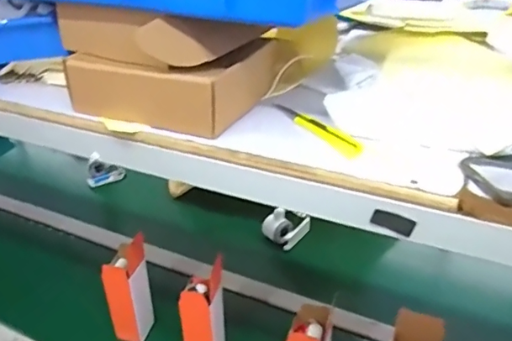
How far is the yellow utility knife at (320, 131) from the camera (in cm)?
56.5
